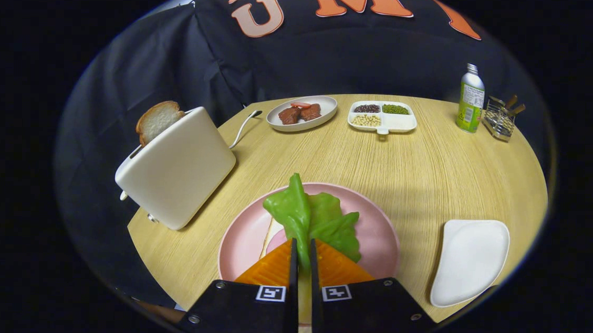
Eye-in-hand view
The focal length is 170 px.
What depth does the camera see the leafy greens @ column 310, row 217 at, in mm? Roughly is fine. Leave out the unit.
153
What is the depth value of the pink plate @ column 383, row 238, in mm? Roughly is fine. Leave out the unit.
152
is the wooden table @ column 409, row 164 further away than 130 millimeters from cam
yes
What's the camera depth reading for the point at column 164, row 178, in mm? Roughly is fine. Leave out the unit.
213
